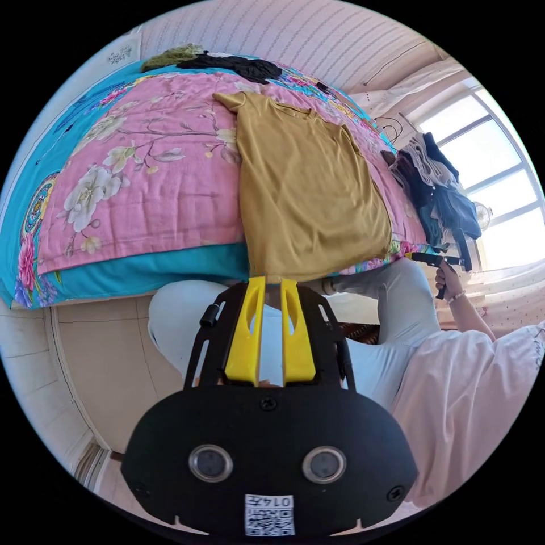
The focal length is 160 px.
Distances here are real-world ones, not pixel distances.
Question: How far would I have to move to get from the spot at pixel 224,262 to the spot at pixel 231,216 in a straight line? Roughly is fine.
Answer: 74mm.

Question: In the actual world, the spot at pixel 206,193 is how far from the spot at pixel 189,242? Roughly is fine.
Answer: 81mm.

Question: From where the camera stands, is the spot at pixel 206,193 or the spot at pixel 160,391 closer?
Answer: The spot at pixel 206,193.

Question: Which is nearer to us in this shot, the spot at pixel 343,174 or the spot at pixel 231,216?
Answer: The spot at pixel 231,216.

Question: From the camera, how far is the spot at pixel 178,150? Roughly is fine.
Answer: 199mm.

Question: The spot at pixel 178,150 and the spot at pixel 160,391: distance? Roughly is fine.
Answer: 922mm.

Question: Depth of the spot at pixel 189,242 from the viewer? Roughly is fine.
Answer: 213mm.

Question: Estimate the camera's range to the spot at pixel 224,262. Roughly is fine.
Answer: 244mm.

